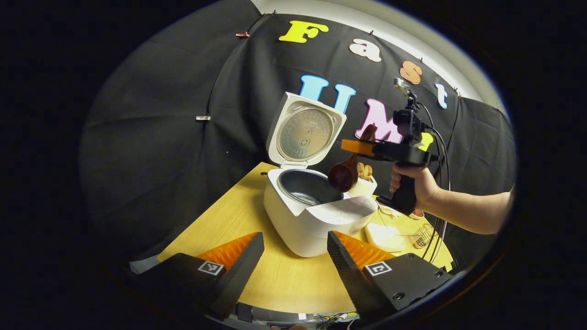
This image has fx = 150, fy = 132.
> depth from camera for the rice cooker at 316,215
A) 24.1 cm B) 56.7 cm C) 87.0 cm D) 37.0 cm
A)
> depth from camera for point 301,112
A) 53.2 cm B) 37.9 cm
B)
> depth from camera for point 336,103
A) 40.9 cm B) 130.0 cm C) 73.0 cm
C)
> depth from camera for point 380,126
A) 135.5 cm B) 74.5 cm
B)
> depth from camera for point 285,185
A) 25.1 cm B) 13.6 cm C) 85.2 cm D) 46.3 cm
D)
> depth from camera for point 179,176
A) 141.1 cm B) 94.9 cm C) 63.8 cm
C)
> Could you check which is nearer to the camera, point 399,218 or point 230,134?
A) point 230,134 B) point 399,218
B)
